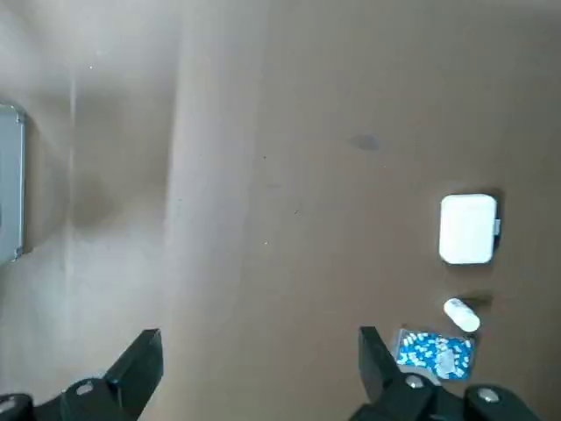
The photo places pixel (229, 146) at a depth of 21.2 inches.
The photo places pixel (24, 15) at a depth of 19.9 inches.
The photo places pixel (452, 257) at a depth of 21.3 inches.
The photo places pixel (535, 72) at a depth of 20.1 inches.
The photo places pixel (100, 133) at a depth of 21.1 inches.
The photo places pixel (58, 301) at a depth of 23.4 inches.
The camera depth at pixel (6, 255) is 21.2 inches.
Going straight from pixel (229, 146) to pixel (100, 133) covers 8.1 inches.
